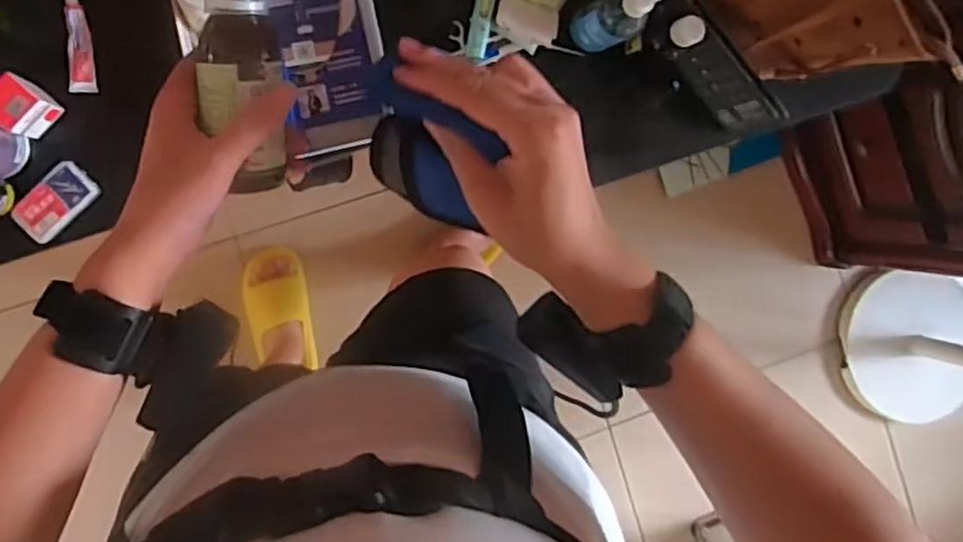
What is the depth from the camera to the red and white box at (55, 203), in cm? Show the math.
Edge pixels: (23, 231), (86, 171)
Real size across the line of sight ≈ 9.1 cm
Size in the image = √((86 − 23)² + (231 − 171)²) = 87 px
Focal length ≈ 700 px
Depth = focal length × real size / size in the image = 700 × 9.1 / 87 = 73.2 cm
